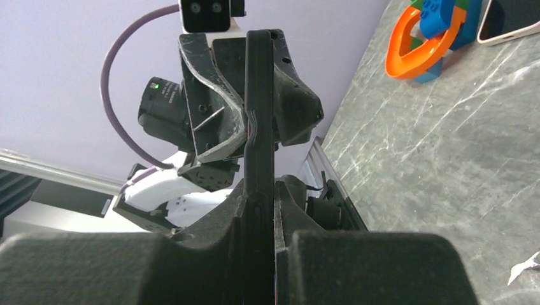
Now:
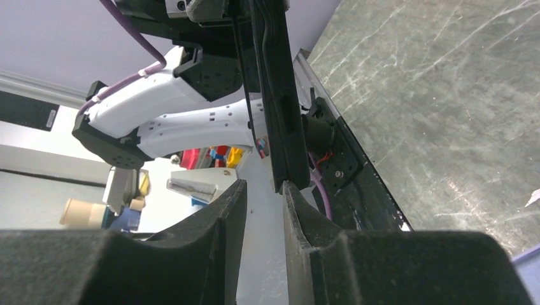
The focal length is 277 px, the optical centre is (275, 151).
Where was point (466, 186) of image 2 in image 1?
hidden
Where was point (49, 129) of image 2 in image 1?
[103, 216]
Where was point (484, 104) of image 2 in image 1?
[459, 181]
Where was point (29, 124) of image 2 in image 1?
[88, 212]
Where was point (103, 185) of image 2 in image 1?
hidden
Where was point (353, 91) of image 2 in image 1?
[357, 172]
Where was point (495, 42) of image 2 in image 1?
[458, 126]
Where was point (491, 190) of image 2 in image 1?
[476, 267]
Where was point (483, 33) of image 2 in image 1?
[449, 119]
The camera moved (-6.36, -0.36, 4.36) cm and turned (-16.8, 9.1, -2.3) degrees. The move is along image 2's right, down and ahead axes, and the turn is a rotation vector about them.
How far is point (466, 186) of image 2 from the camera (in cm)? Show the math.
In image 1: hidden, so can't triangulate
Depth by eye ≈ 27.6 cm
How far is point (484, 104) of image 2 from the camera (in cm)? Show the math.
In image 1: (459, 181)
Lens distortion: small
Corrected for the turn = (459, 181) rotated by (16.8, -9.1, 2.3) degrees = (403, 106)
Parallax in x = 403 − 484 = -81 px
Pixels from centre = 403 − 275 = 128 px
Depth = (focal length × move right − pixels from centre × move ahead) ÷ parallax = (277 × (-6.36) − 128 × 4.36) ÷ (-81) = (-1761.72 − 558.08) ÷ (-81) = -2319.8 ÷ (-81) = 28.6 cm
